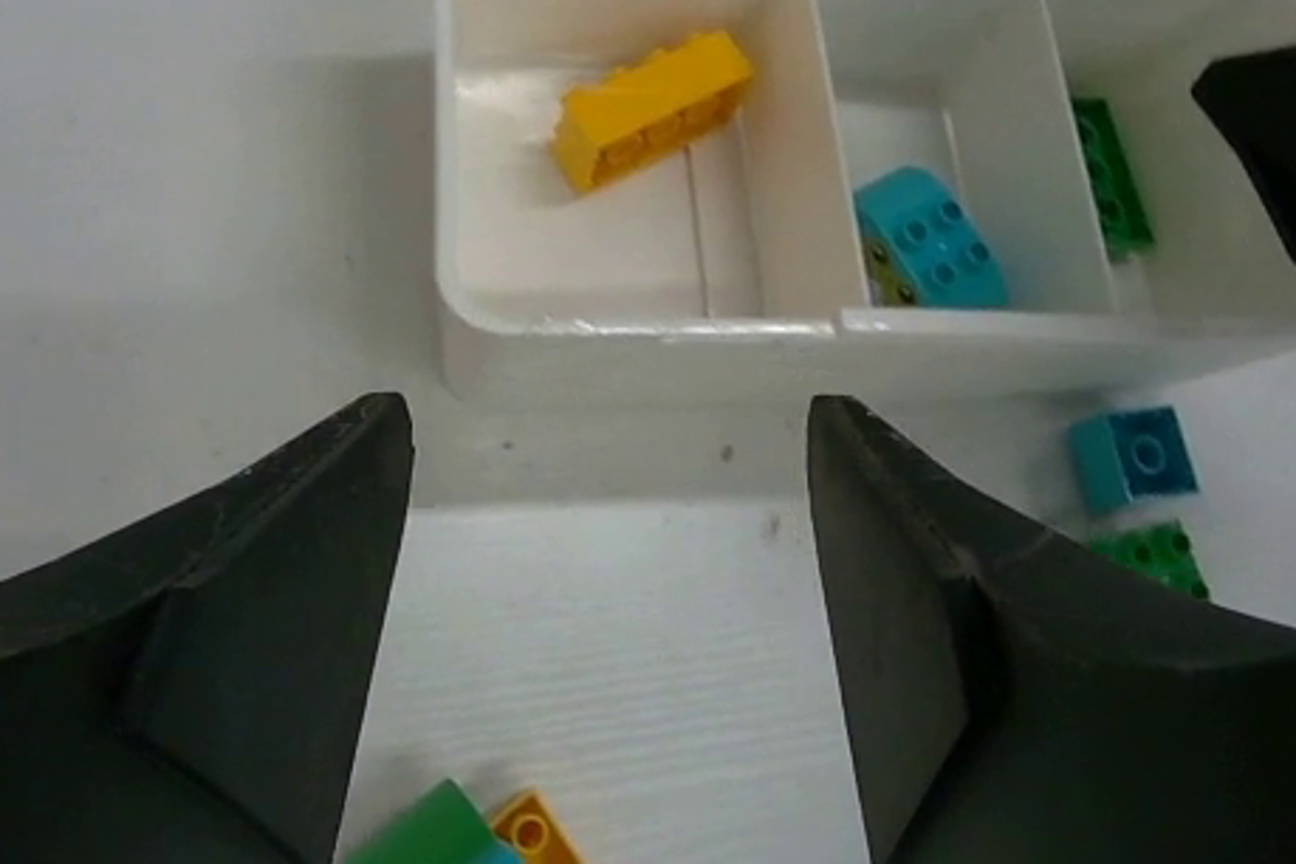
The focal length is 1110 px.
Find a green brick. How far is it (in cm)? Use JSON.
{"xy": [439, 840], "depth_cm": 25.7}
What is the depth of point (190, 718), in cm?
7.8
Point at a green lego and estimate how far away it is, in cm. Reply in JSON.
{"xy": [1128, 232], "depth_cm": 42.4}
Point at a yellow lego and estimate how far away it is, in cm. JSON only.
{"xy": [625, 120], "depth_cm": 34.2}
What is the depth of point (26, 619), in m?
0.074
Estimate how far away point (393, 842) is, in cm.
26.2
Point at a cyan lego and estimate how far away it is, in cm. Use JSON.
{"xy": [1133, 450], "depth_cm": 37.5}
